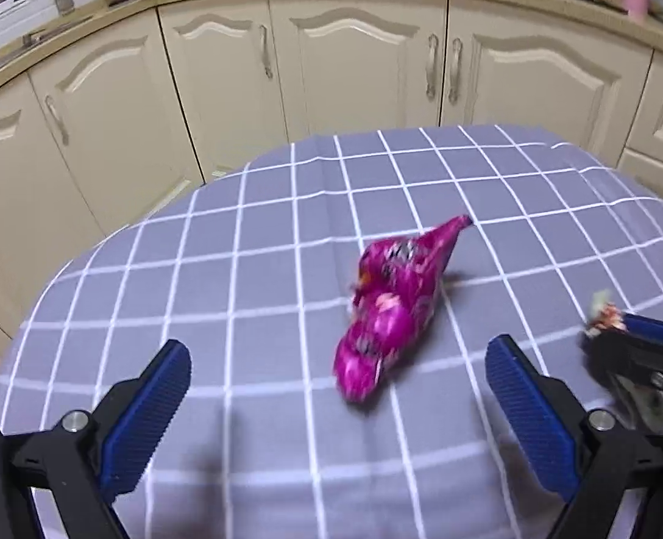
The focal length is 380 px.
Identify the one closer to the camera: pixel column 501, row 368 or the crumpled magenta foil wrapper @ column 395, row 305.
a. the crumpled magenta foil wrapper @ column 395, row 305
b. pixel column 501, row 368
b.
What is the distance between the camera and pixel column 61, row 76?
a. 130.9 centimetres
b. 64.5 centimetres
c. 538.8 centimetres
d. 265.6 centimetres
b.
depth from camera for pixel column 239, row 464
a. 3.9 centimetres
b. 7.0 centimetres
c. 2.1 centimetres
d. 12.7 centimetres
d.
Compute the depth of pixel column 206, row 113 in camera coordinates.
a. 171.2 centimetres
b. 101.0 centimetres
b.
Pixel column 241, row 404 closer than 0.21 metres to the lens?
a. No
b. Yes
b.
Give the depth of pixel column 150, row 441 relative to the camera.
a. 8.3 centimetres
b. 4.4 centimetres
a.
